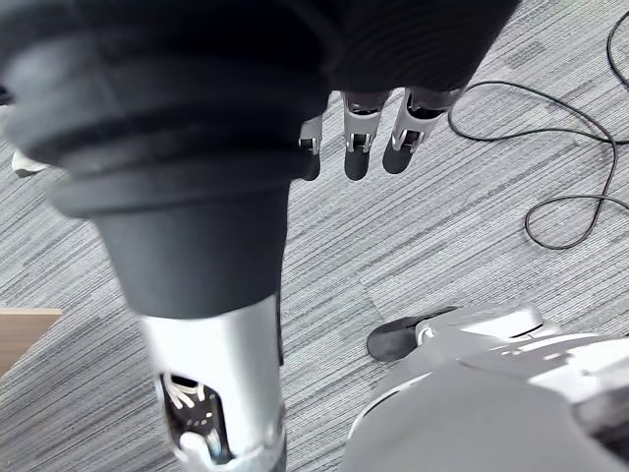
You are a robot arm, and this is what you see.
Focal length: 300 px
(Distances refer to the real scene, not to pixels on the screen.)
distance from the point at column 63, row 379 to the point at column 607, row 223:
50 in
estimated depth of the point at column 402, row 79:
3 in
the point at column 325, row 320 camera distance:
25 in
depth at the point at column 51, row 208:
36 in
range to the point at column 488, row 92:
24 in
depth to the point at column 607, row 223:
21 in
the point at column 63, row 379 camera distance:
30 in
